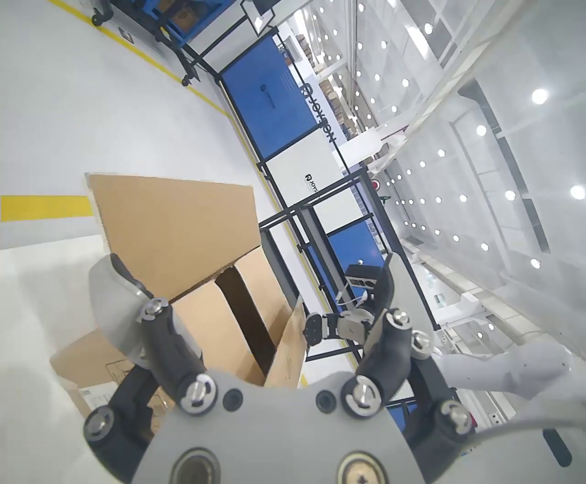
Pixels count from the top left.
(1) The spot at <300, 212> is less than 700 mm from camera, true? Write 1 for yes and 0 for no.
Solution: 0
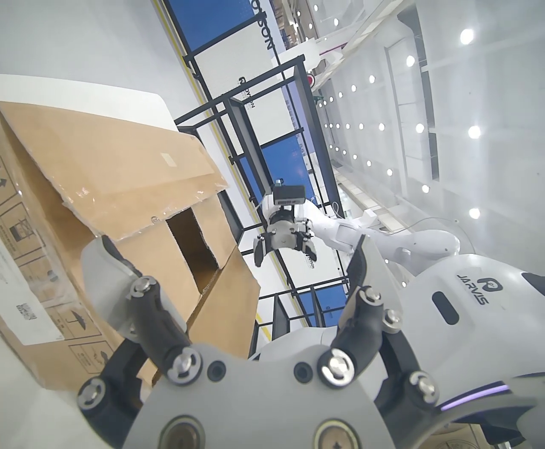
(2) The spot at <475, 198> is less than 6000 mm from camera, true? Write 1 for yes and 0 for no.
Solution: 1
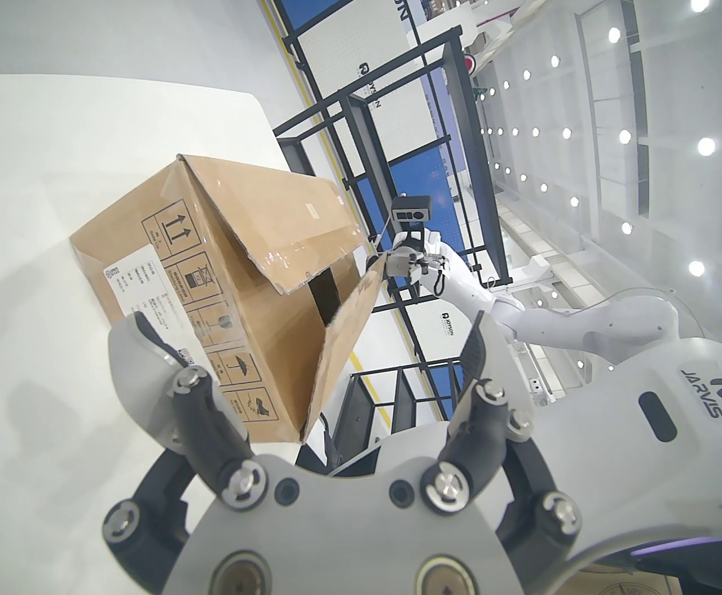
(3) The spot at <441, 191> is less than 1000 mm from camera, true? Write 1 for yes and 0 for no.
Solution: 0
